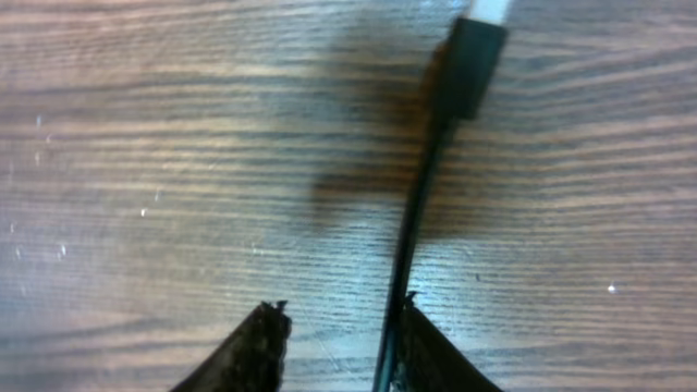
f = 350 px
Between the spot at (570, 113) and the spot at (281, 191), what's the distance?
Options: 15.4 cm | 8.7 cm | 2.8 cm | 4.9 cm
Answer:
8.7 cm
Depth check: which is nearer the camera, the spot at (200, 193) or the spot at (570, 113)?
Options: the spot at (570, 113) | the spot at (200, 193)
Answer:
the spot at (570, 113)
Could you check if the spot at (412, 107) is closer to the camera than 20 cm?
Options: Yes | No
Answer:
Yes
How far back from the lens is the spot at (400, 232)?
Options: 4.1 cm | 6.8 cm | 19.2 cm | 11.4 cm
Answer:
11.4 cm
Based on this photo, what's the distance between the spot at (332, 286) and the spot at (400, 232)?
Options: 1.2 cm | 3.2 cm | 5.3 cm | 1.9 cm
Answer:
3.2 cm
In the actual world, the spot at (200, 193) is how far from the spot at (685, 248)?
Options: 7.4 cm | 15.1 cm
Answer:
15.1 cm
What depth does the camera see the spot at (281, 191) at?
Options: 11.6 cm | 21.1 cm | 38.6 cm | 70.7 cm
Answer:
11.6 cm
